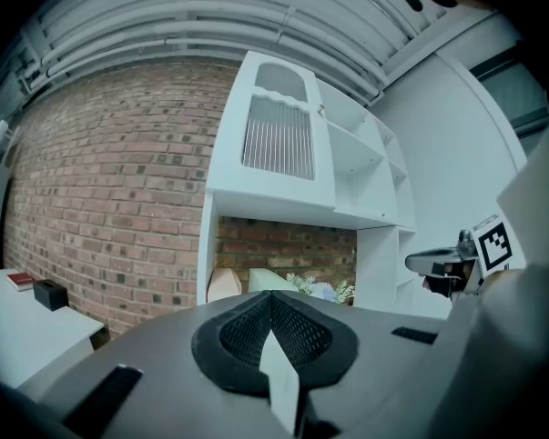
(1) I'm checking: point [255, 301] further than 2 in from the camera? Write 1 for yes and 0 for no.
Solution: 1
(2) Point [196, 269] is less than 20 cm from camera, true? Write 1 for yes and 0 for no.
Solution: 0
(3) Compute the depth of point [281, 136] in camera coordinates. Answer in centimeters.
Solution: Around 31.8 cm.
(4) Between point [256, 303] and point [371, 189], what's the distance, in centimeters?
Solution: Looks like 74.8 cm.
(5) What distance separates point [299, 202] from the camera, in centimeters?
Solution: About 29.7 cm.
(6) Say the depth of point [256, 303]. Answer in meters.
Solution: It's roughly 0.086 m from the lens.
